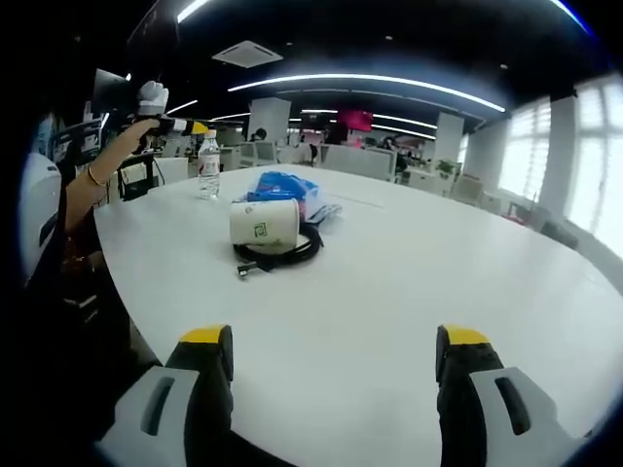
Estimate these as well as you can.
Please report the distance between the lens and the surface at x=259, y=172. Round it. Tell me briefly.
Somewhere near 0.9 m.
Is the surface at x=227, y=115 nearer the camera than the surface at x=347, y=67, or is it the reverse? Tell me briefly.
Looks like the surface at x=347, y=67.
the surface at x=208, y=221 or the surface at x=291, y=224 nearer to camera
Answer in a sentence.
The surface at x=291, y=224 is the nearer one.
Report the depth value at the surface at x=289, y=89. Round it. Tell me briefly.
Depth: 4.1 m.
